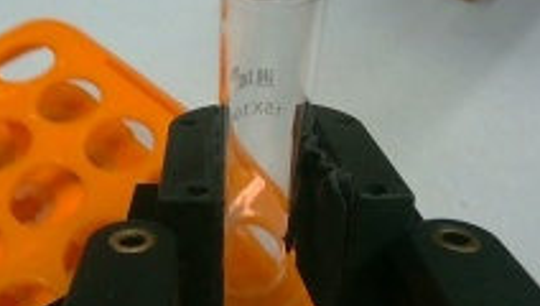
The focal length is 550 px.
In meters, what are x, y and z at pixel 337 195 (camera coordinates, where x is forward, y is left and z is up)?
(0.080, -0.009, -0.006)

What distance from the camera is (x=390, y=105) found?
8.80 inches

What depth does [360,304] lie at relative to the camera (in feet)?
0.266

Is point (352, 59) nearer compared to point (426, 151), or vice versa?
point (426, 151)

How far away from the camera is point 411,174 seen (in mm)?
204

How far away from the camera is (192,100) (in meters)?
0.217

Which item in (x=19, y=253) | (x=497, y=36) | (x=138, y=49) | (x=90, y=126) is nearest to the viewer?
(x=19, y=253)

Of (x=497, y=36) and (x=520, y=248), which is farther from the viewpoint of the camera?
(x=497, y=36)

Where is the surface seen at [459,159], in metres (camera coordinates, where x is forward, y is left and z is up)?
(0.210, -0.068, -0.002)

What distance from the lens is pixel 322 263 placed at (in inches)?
3.38

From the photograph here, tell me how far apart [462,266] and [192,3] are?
21.2 centimetres

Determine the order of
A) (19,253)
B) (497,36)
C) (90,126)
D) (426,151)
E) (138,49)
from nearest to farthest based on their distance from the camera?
(19,253)
(90,126)
(426,151)
(138,49)
(497,36)

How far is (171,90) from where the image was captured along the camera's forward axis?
0.220 m

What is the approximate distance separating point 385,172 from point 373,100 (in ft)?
0.479

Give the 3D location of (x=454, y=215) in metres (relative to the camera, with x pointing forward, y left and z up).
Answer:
(0.194, -0.061, -0.021)

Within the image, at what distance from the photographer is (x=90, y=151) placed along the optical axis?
0.139 m

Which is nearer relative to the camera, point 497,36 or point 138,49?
point 138,49

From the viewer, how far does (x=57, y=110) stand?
149mm

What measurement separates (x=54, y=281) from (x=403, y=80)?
166 mm

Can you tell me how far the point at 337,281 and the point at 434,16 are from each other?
20.9 centimetres

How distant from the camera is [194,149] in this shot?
0.281 feet

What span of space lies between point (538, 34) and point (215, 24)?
144 millimetres
